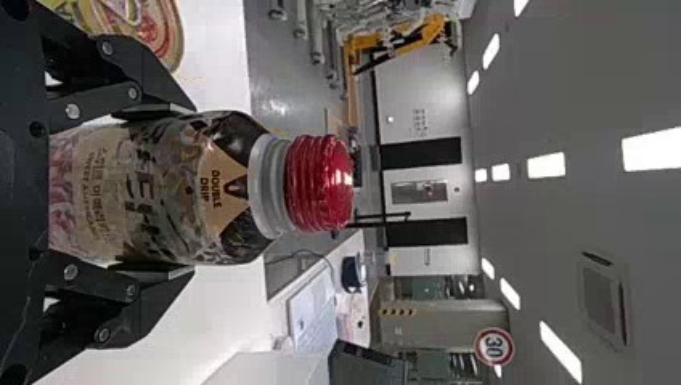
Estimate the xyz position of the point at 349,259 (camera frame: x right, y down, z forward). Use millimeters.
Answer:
(32, 261, 1338)

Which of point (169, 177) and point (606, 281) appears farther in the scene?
point (606, 281)

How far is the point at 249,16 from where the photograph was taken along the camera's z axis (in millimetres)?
2688

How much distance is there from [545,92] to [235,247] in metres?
5.20

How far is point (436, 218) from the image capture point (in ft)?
31.91

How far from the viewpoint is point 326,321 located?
102.4cm

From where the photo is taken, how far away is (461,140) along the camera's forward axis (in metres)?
9.47

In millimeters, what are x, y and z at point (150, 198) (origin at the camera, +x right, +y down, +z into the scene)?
(-93, 3, 169)

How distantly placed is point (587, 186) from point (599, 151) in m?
0.45

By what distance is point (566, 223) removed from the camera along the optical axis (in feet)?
13.34

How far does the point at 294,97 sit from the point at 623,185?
3034 millimetres

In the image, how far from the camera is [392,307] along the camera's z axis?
781.4 cm

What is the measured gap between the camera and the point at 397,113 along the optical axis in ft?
32.27

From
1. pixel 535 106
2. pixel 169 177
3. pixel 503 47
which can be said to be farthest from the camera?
pixel 503 47

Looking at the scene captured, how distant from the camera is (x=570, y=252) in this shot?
3.98 m

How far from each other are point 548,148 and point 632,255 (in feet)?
6.53

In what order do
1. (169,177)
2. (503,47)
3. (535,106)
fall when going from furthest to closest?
(503,47), (535,106), (169,177)

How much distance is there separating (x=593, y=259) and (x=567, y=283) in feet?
2.74

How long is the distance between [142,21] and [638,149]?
11.233ft

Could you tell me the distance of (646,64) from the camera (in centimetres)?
254.2

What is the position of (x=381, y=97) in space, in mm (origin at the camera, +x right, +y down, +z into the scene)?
(1160, -2705, 9951)

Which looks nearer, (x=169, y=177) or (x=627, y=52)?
(x=169, y=177)
